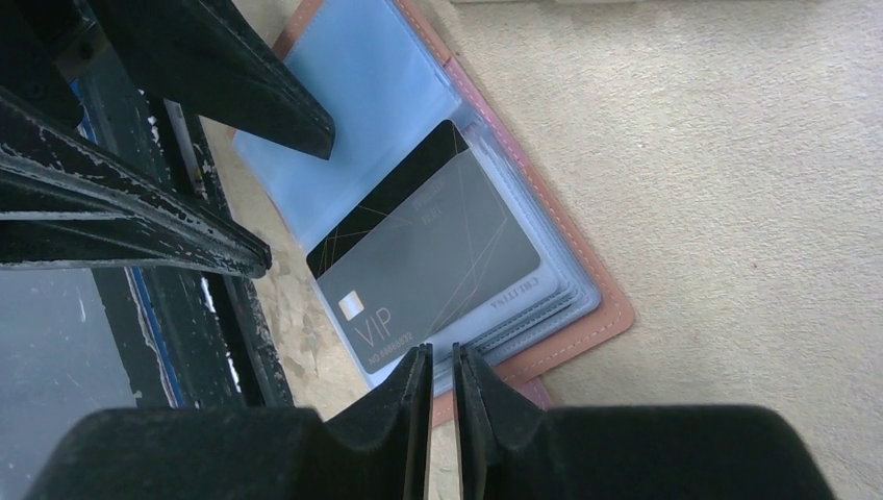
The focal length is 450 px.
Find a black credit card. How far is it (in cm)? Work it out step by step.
Position in the image: (430, 249)
Edges: (373, 191), (456, 319)
Size in the image = √((456 - 373)² + (319 - 191)²) = 153 px
Actual size ≈ 5.4 cm
Distance from the camera = focal length × actual size / size in the image = 450 × 5.4 / 153 = 15.9 cm
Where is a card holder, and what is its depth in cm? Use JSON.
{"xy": [412, 91], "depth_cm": 14.9}
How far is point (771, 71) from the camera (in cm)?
11.0
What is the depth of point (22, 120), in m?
0.09
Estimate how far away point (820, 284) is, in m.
0.11
